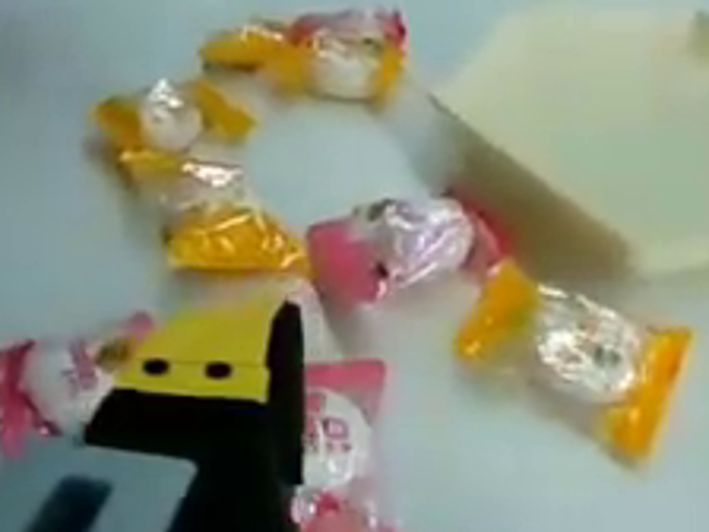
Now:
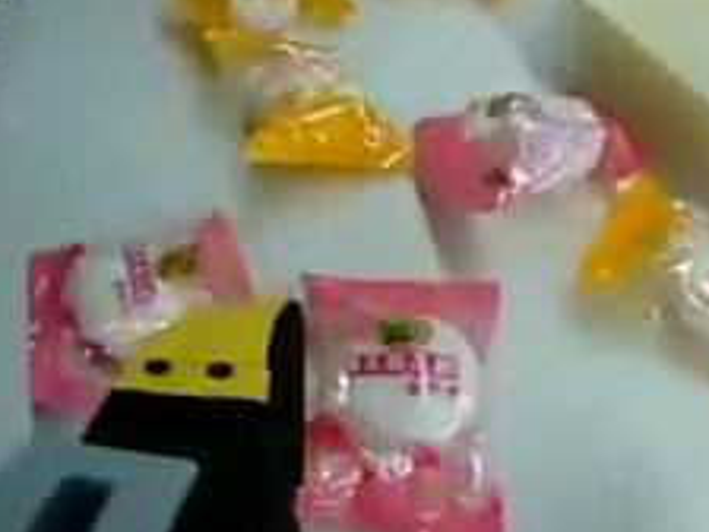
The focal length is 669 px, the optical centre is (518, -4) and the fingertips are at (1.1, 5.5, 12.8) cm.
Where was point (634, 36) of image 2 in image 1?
[494, 142]
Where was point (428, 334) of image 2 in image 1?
[323, 402]
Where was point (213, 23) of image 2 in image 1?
[129, 145]
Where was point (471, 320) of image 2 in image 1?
[360, 391]
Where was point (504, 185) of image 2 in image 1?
[384, 278]
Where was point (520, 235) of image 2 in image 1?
[399, 320]
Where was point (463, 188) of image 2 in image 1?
[351, 282]
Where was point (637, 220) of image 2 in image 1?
[504, 301]
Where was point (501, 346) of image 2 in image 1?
[387, 412]
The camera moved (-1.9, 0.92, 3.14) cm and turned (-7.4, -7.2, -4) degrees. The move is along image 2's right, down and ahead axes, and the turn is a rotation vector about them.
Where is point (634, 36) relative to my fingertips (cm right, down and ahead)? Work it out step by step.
In image 1: (494, 142)
Lens distortion: small
Corrected for the turn = (494, 142) rotated by (7.4, 7.2, 4) degrees = (571, 55)
Parallax in x = 571 − 634 = -63 px
Pixels from centre = 571 − 518 = 53 px
Depth = (focal length × move right − pixels from centre × move ahead) / parallax = (669 × (-1.9) − 53 × 3.14) / (-63) = (-1271.1 − 166.42) / (-63) = -1437.52 / (-63) = 22.8 cm
Right of the camera = (x − centre x) × depth / focal length = (634 − 518) × 22.8 / 669 = 4.0 cm
Down from the camera = (y − centre y) × depth / focal length = (36 − (-4)) × 22.8 / 669 = 1.4 cm
From the fingertips = (right, down, depth) − fingertips = (4.0, 1.4, 22.8) − (1.1, 5.5, 12.8) = (2.9, -4.1, 10.0) cm
Between the fingers? no
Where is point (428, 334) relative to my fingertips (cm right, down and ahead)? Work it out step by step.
In image 1: (323, 402)
Lens distortion: too large to triangulate
Depth by eye ≈ 13.7 cm
Right of the camera ≈ -2.0 cm
Down from the camera ≈ 7.7 cm
From the fingertips = (right, down, depth) − fingertips = (-2.0, 7.7, 13.7) − (1.1, 5.5, 12.8) = (-3.1, 2.2, 0.9) cm
Between the fingers? no
